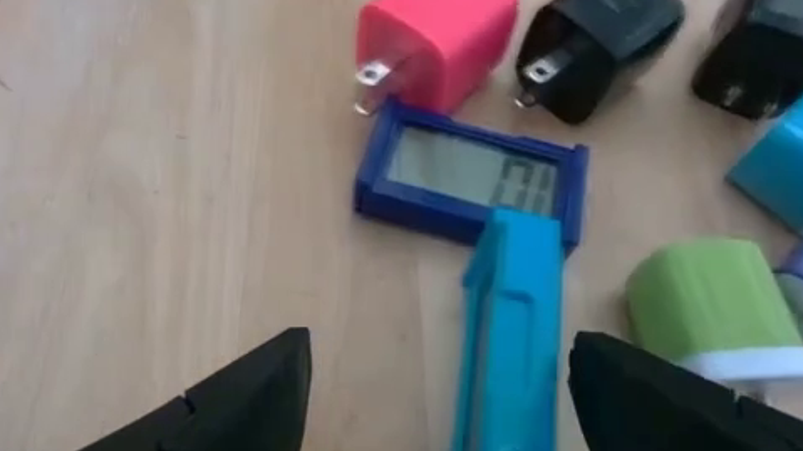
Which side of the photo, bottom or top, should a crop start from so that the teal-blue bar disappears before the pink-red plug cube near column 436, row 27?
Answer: bottom
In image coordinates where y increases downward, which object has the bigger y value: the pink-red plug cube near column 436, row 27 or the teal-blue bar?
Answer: the teal-blue bar
